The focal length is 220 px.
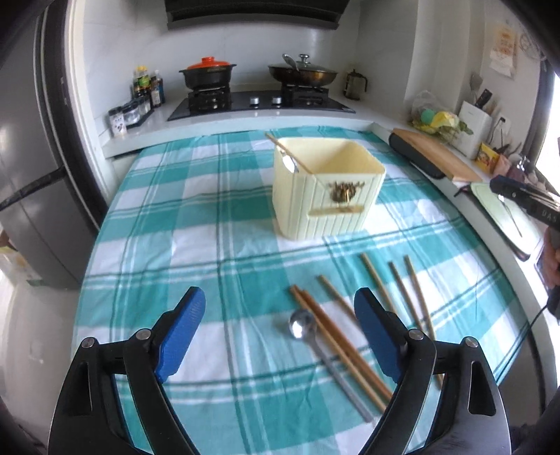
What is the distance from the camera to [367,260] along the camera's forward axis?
327 millimetres

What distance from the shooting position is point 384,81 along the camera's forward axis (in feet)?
2.692

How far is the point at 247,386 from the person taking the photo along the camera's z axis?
0.199 metres

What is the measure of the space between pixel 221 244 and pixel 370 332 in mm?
288

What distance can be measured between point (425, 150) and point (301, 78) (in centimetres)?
55.6

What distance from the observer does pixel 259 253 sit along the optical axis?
33.2 cm

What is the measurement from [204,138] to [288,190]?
0.482 metres

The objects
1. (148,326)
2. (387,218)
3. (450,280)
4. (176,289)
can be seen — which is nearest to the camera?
(148,326)

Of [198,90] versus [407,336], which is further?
[198,90]

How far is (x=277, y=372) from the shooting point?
21.3 centimetres

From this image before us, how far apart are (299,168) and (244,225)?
13.5 centimetres

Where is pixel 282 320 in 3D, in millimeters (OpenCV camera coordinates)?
(6, 114, 260)

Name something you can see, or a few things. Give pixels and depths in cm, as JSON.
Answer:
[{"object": "cream utensil holder", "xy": [325, 189], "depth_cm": 28.6}, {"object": "metal spoon", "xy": [315, 343], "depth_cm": 23.9}]

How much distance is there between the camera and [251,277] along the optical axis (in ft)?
0.994

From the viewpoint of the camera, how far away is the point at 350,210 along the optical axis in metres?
0.327

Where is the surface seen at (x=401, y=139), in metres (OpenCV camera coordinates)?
(0.418, -0.314, 0.602)

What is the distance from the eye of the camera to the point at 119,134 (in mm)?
567

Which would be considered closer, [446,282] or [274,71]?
[446,282]
